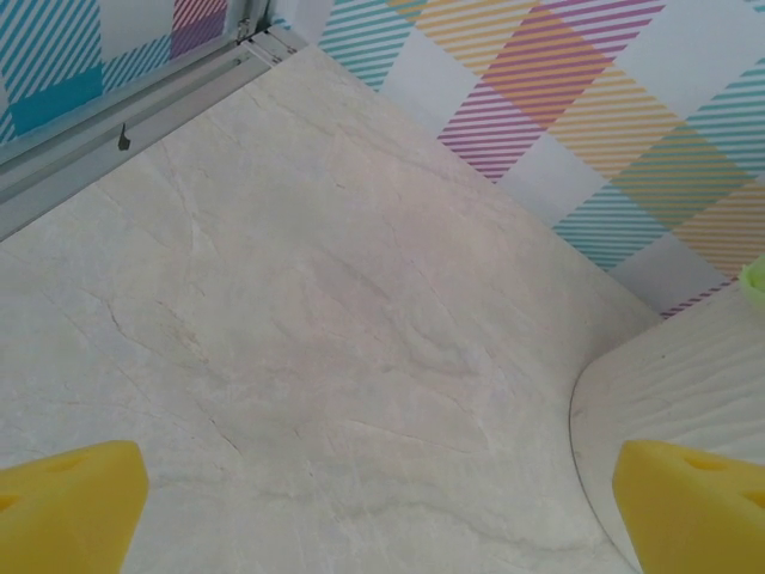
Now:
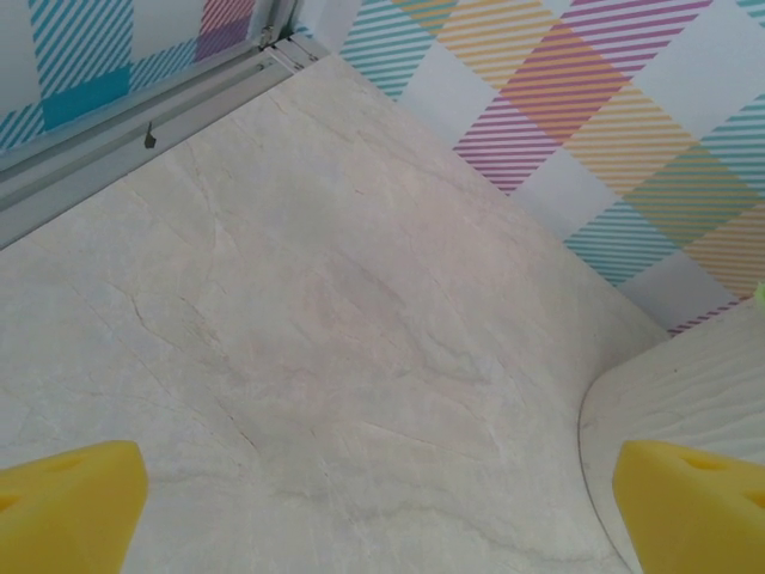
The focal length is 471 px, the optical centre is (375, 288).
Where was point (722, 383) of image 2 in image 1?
[709, 368]
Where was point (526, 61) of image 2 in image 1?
[507, 45]
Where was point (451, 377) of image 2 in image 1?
[438, 370]
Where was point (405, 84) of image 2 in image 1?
[386, 73]
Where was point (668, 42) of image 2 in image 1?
[650, 20]
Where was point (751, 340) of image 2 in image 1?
[736, 324]
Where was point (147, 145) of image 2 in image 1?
[121, 147]
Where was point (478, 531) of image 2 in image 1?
[468, 524]
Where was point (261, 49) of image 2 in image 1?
[238, 43]
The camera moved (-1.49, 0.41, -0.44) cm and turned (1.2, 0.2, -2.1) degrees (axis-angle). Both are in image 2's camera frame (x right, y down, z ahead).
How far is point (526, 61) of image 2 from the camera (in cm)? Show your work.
Same point in image 1: (507, 45)
Lens distortion: small
With the camera's turn undone = (507, 45) rotated by (-1.2, -0.2, 2.1) degrees = (512, 62)
Parallax in x = 512 - 526 = -14 px
Pixels from centre = 512 - 375 = 137 px
Depth = (focal length * move right - pixels from centre * move ahead) / parallax = (471 * (-1.49) - 137 * (-0.44)) / (-14) = (-701.79 - (-60.28)) / (-14) = -641.51 / (-14) = 45.8 cm
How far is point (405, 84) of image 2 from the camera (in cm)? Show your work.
Same point in image 1: (386, 73)
Lens distortion: small
With the camera's turn undone = (386, 73) rotated by (-1.2, -0.2, 2.1) degrees = (392, 85)
Parallax in x = 392 - 405 = -13 px
Pixels from centre = 392 - 375 = 17 px
Depth = (focal length * move right - pixels from centre * move ahead) / parallax = (471 * (-1.49) - 17 * (-0.44)) / (-13) = (-701.79 - (-7.48)) / (-13) = -694.31 / (-13) = 53.4 cm
